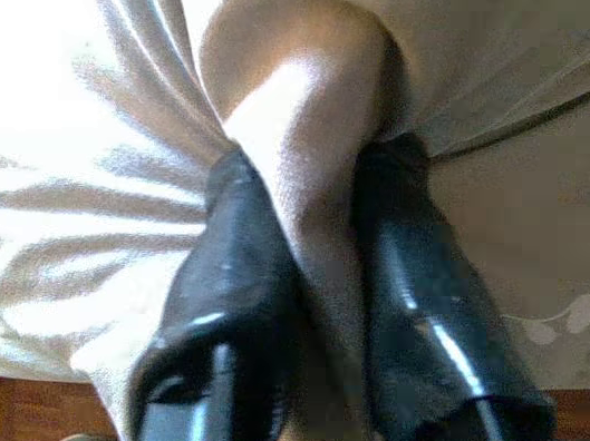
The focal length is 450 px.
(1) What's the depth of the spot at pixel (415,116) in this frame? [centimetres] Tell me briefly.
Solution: The depth is 7 centimeters.
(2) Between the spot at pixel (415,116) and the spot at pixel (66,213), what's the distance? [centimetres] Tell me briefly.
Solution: Roughly 8 centimeters.
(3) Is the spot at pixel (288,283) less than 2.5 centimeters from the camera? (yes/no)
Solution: No
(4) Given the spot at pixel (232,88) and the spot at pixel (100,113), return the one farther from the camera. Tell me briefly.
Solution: That would be the spot at pixel (100,113).
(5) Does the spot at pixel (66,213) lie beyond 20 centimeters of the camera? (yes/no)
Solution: No
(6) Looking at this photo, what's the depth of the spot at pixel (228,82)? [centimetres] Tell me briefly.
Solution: The depth is 6 centimeters.
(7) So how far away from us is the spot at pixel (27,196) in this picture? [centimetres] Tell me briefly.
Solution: Roughly 11 centimeters.
